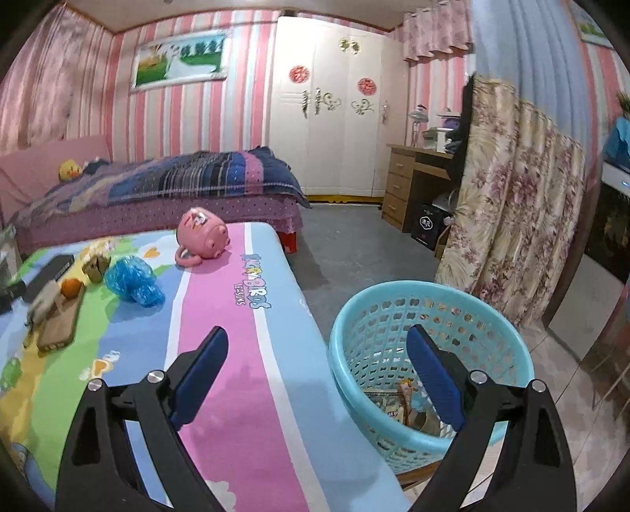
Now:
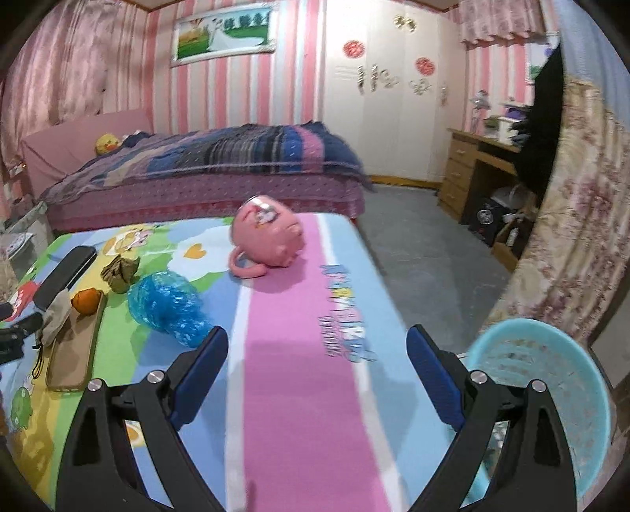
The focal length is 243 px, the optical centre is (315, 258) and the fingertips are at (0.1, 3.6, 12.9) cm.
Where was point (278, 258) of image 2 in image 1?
[209, 250]
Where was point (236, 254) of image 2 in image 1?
[180, 251]
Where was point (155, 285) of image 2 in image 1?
[125, 264]
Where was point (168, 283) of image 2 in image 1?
[133, 263]
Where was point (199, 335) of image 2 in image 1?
[152, 296]
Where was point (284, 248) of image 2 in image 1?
[213, 242]
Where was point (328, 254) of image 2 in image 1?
[247, 247]
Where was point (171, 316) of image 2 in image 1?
[134, 286]
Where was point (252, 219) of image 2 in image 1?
[190, 223]
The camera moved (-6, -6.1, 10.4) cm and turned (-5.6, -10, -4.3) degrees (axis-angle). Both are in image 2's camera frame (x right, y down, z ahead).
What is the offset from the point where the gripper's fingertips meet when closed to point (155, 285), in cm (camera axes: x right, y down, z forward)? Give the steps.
Match in image 1: (125, 264)
Lens distortion: too large to triangulate
Estimated depth ≈ 18.6 cm
Right of the camera ≈ -14.7 cm
Down from the camera ≈ 2.5 cm
Offset = (right, down, depth) − fingertips = (-14.7, 2.5, 18.6) − (0.1, 3.6, 12.9) = (-14.8, -1.1, 5.7) cm
Between the fingers? no
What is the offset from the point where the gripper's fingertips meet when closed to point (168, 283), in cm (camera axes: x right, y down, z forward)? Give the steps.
Match in image 1: (133, 263)
Lens distortion: too large to triangulate
Estimated depth ≈ 19.4 cm
Right of the camera ≈ -13.6 cm
Down from the camera ≈ 2.3 cm
Offset = (right, down, depth) − fingertips = (-13.6, 2.3, 19.4) − (0.1, 3.6, 12.9) = (-13.7, -1.3, 6.5) cm
Between the fingers? no
